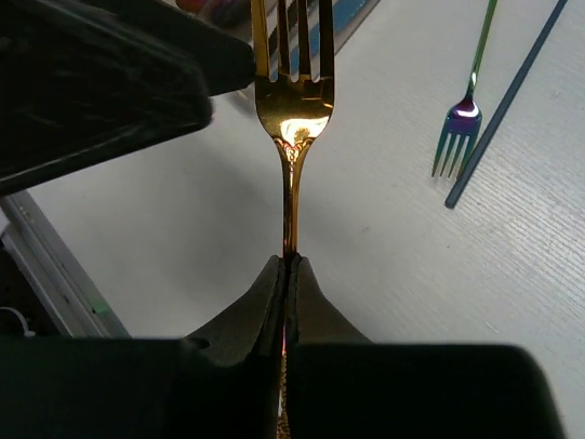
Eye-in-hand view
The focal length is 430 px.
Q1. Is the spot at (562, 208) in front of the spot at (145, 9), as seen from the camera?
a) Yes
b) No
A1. b

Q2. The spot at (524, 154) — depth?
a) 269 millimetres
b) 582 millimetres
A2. a

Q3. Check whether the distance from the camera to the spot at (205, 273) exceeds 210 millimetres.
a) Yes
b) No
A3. a

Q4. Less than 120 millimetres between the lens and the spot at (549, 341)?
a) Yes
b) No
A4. b

